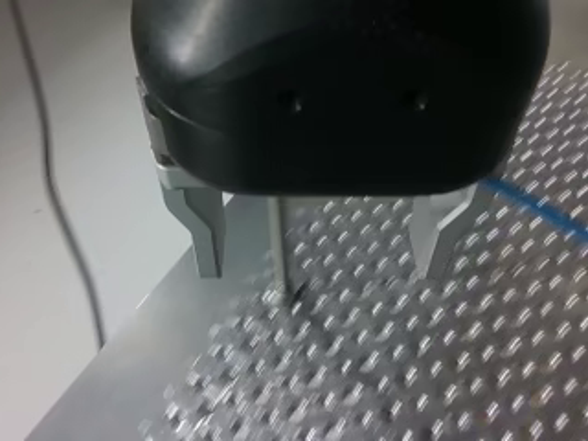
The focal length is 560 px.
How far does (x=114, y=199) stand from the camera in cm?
143.5

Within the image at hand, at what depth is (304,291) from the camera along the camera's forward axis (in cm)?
32.1

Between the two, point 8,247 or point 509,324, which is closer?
point 509,324

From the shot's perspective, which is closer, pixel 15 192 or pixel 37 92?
pixel 15 192

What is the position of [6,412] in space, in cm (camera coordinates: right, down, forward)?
(-53.0, 35.4, 101.1)

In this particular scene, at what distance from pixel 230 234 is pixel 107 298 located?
93.7cm

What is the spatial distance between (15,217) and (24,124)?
40.8 centimetres

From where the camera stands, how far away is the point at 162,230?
4.451 feet

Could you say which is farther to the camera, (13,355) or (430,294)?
(13,355)

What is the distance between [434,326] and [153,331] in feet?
0.505

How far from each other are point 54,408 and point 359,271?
18.0 centimetres

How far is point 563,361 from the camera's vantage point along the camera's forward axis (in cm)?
28.2

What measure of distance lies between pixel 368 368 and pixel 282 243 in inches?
3.07

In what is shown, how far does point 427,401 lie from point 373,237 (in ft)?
0.355

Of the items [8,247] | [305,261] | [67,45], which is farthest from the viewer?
[67,45]

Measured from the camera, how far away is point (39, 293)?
1.206 metres

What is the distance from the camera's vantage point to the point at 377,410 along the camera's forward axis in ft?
0.885

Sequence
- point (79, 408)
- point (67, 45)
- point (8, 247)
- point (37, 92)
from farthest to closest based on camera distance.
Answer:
point (67, 45) > point (37, 92) > point (8, 247) > point (79, 408)

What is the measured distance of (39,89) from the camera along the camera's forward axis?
1758 mm

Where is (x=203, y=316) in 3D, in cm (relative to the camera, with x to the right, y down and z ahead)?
(-5.1, 5.5, 31.2)

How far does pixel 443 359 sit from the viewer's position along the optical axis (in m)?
0.287

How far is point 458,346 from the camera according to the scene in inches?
11.47

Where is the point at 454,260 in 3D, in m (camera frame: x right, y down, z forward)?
(0.094, 0.023, 0.331)
